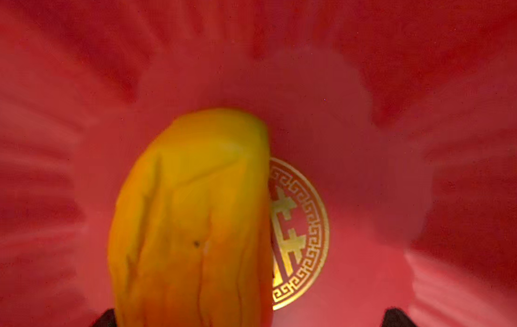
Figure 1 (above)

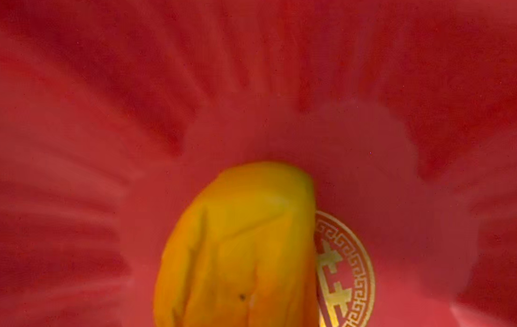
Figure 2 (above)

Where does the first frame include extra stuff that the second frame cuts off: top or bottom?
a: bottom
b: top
a
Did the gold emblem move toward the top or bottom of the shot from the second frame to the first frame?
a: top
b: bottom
a
